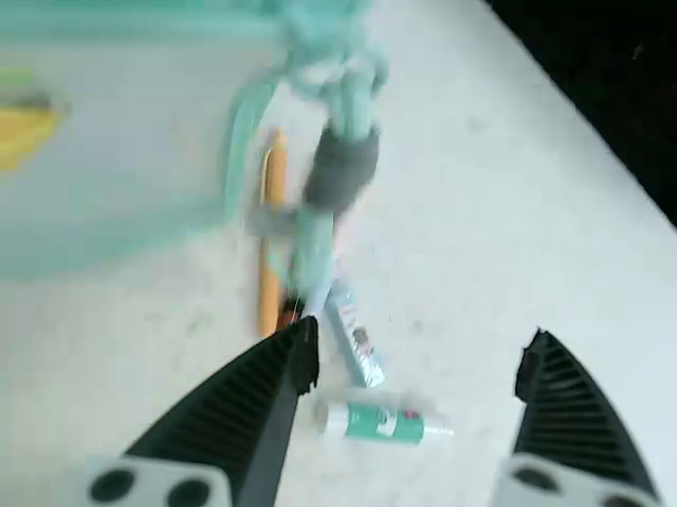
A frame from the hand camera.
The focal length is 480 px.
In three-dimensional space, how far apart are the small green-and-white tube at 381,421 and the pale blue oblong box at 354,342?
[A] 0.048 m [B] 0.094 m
A
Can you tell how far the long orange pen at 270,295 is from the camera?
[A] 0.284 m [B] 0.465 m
A
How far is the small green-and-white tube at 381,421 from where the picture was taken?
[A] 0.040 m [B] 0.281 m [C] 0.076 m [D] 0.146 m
B
